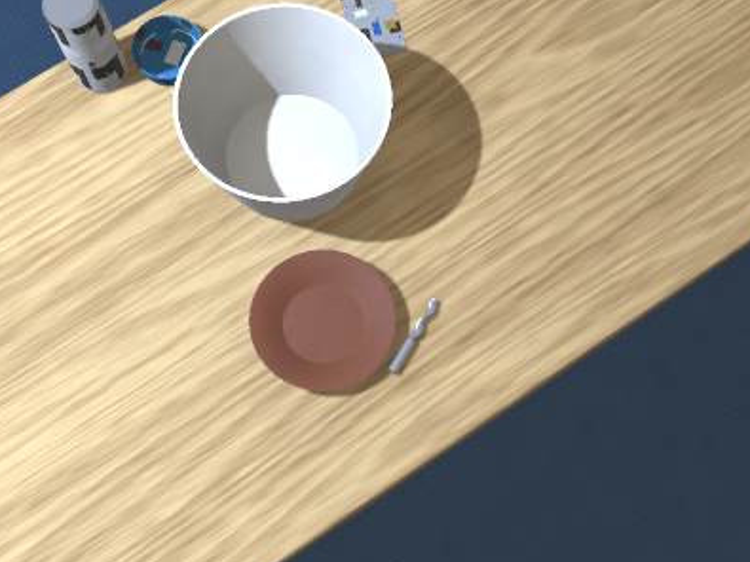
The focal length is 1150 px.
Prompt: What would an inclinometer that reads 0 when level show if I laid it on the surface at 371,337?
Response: 28°

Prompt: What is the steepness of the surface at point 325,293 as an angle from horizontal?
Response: 3°

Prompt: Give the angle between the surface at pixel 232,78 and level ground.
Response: 76°

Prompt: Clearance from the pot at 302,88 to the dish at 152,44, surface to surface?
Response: 2 inches

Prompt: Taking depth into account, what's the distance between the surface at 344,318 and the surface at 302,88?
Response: 10 inches

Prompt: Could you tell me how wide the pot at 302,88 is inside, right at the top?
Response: 8 inches

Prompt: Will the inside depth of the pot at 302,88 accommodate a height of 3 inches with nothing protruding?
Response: yes

